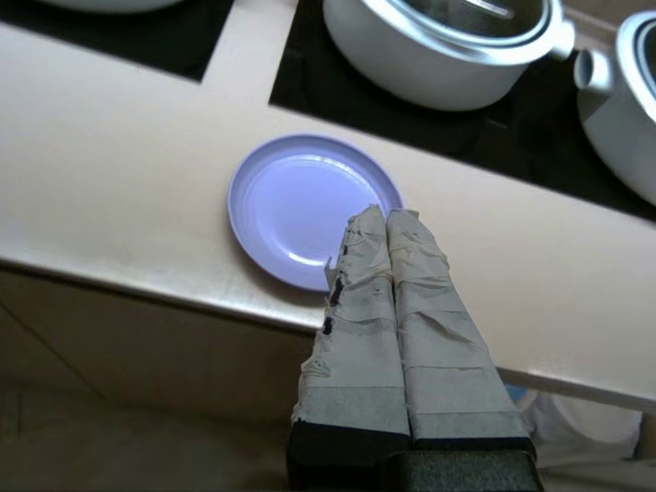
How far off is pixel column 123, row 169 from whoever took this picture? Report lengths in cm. 49.4
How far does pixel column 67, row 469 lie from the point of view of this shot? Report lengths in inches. 43.6
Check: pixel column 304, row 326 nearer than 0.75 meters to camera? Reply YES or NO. YES.
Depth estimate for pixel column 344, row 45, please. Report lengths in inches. 24.6
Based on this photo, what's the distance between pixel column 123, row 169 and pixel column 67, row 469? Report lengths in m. 0.959
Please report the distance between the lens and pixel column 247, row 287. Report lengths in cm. 47.0
